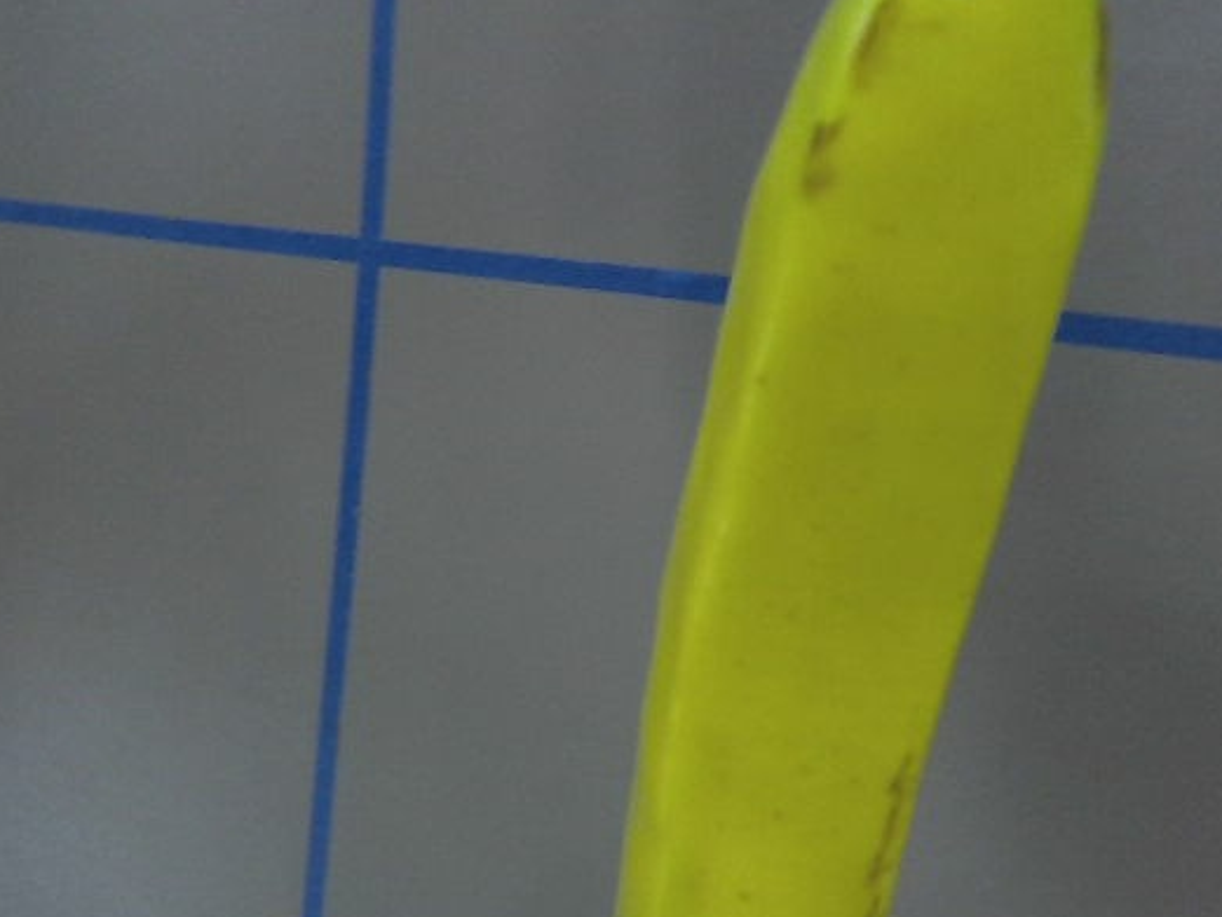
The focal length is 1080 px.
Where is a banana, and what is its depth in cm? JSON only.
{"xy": [922, 193], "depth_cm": 9.3}
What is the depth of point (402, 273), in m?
0.418
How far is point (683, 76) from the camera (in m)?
0.373
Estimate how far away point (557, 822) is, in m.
0.419
